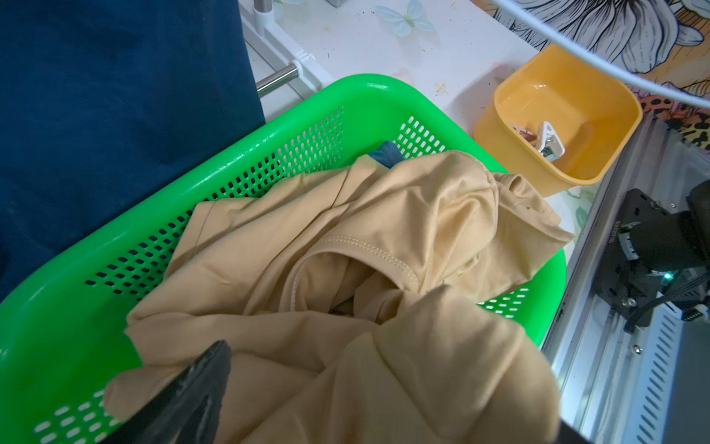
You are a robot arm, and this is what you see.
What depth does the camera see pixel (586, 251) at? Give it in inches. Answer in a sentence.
Seen from the camera, pixel (586, 251) lies at a depth of 13.6in.

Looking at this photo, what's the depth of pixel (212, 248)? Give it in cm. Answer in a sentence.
Pixel (212, 248) is at a depth of 17.6cm.

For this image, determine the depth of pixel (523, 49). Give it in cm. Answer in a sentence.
The estimated depth of pixel (523, 49) from the camera is 49.4cm.

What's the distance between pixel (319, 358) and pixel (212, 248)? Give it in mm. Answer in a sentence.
distance from pixel (319, 358) to pixel (212, 248) is roughly 102mm

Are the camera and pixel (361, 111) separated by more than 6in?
Yes.

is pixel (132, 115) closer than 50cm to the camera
Yes.

